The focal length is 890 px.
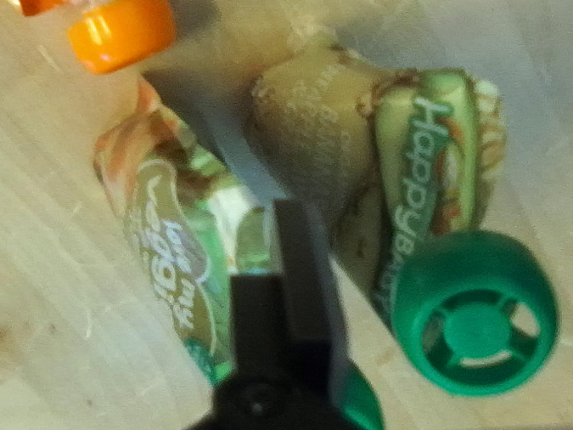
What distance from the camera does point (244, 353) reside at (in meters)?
0.14

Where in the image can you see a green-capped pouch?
(435, 161)

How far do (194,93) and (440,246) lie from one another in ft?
0.48

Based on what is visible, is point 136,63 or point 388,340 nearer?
point 136,63

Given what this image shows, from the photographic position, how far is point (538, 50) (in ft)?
1.11

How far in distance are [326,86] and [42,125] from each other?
9.9 cm

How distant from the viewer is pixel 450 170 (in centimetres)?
19.8

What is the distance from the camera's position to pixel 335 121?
240mm

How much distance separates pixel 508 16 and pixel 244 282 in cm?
21.3

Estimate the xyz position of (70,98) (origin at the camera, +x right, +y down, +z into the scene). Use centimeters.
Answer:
(-7.2, -3.9, 29.1)

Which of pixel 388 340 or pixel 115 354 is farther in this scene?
pixel 388 340

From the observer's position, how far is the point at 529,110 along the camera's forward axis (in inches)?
13.70

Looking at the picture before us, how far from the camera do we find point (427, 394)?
1.297ft

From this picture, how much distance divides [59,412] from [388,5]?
0.20m

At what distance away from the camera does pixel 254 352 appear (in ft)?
0.44

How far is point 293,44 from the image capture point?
1.009ft

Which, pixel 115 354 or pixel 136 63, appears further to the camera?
pixel 115 354

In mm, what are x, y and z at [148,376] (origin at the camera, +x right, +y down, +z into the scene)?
(-55, 64, 348)
